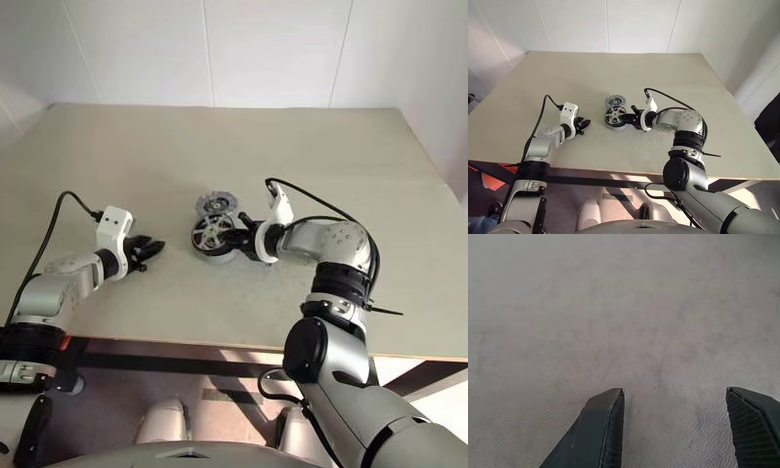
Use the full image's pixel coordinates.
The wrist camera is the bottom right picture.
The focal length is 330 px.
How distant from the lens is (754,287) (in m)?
0.134

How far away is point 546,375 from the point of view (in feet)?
0.360

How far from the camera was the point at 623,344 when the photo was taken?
0.117 m

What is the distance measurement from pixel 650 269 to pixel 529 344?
0.058 metres

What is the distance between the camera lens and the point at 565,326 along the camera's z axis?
0.397 ft

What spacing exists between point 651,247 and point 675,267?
0.59 inches

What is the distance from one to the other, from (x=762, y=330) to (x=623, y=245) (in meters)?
0.068

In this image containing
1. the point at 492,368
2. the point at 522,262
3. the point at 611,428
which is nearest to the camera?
the point at 611,428

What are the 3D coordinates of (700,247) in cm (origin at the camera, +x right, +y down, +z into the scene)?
(3.4, -4.6, 14.6)

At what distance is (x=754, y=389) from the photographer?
10.7 cm

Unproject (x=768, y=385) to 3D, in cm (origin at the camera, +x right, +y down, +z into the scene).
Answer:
(4.9, 1.2, 10.8)

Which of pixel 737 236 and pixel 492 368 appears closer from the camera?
pixel 492 368

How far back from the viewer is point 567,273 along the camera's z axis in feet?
0.445

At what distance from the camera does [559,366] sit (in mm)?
112

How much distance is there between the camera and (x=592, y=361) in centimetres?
11.3

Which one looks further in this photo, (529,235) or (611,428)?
(529,235)

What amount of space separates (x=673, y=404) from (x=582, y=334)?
1.62 inches

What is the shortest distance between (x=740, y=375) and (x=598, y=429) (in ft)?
0.185

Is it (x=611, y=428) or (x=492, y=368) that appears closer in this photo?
(x=611, y=428)

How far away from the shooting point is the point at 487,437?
0.097 m

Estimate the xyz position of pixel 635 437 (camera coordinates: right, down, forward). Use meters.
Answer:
(0.004, 0.026, 0.098)

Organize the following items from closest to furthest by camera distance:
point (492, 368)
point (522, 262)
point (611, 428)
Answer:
1. point (611, 428)
2. point (492, 368)
3. point (522, 262)

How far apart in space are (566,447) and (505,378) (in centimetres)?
4.6
